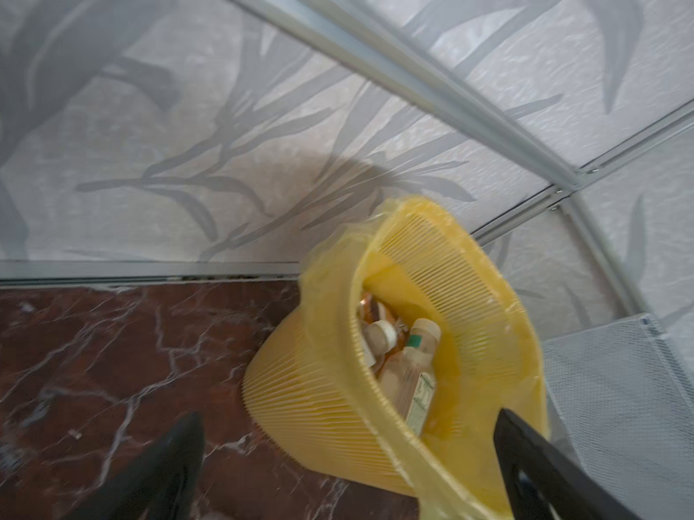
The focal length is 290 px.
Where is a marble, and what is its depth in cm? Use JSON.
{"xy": [70, 372], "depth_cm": 32.6}
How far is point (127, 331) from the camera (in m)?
0.37
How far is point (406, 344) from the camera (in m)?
0.44
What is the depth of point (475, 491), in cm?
26.4
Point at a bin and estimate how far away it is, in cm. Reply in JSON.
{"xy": [409, 256], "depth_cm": 40.1}
